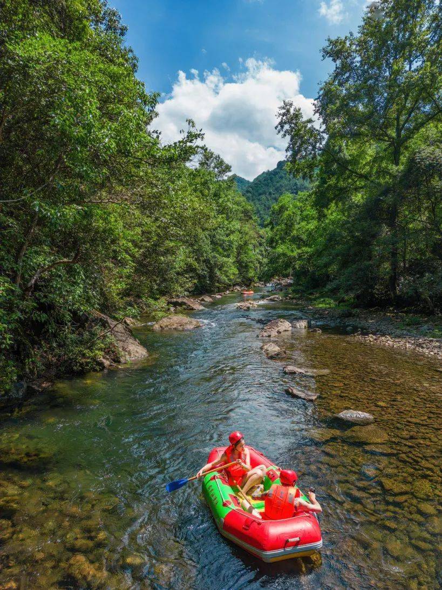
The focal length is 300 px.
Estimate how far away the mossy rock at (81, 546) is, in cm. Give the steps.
Endpoints: (70, 544), (93, 546)
Real size ≈ 29.2 cm
Size in the image = sqrt((93 - 70)^2 + (546 - 544)^2) = 23 px
Distance = focal length * real size / size in the image = 300 * 29.2 / 23 = 380.9 cm
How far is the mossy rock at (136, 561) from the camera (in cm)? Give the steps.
Endpoints: (124, 560), (145, 560)
Real size ≈ 26.2 cm
Size in the image = 145 - 124 = 21 px
Distance = focal length * real size / size in the image = 300 * 26.2 / 21 = 374.3 cm
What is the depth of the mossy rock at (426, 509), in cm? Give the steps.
Endpoints: (417, 504), (437, 513)
Real size ≈ 32.1 cm
Size in the image = sqrt((437 - 417)^2 + (513 - 504)^2) = 22 px
Distance = focal length * real size / size in the image = 300 * 32.1 / 22 = 437.7 cm
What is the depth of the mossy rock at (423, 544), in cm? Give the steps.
Endpoints: (411, 541), (432, 549)
Real size ≈ 28.5 cm
Size in the image = sqrt((432 - 411)^2 + (549 - 541)^2) = 22 px
Distance = focal length * real size / size in the image = 300 * 28.5 / 22 = 388.6 cm
